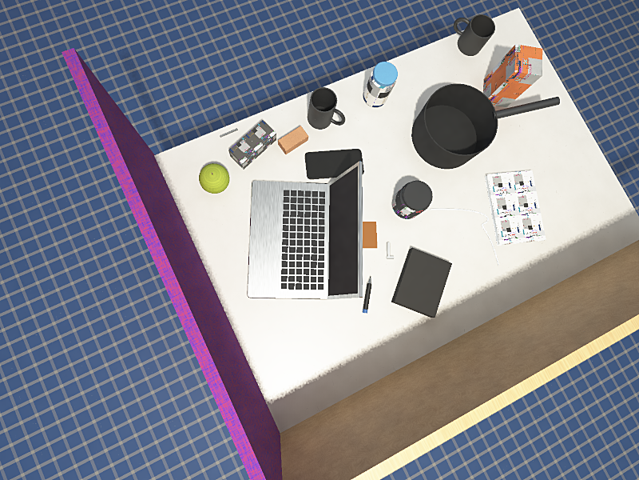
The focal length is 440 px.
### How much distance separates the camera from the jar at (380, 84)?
Estimated at 44.2 inches.

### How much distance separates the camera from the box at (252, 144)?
Estimated at 44.8 inches.

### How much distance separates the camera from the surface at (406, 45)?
Estimated at 81.1 inches.

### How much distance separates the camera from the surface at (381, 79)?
Estimated at 44.0 inches.

